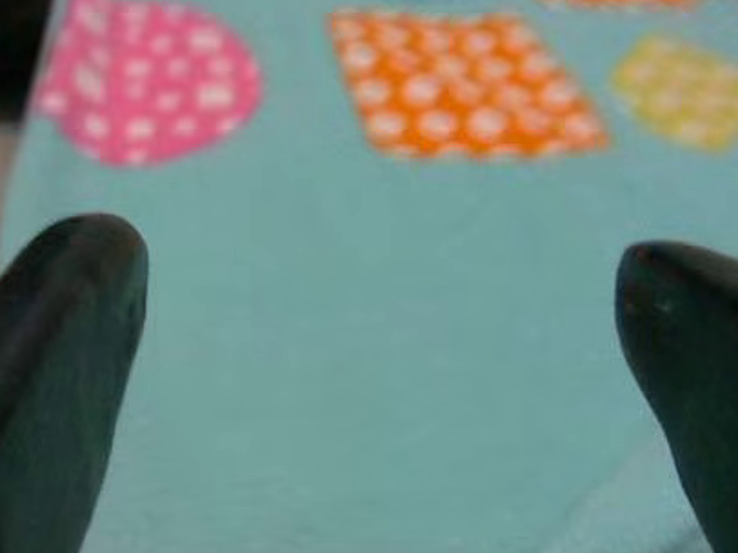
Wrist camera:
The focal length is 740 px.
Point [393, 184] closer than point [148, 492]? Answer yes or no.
no
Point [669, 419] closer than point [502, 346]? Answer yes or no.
yes
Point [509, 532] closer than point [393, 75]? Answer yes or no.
yes
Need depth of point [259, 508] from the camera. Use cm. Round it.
23
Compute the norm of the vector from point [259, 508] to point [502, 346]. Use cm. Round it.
11
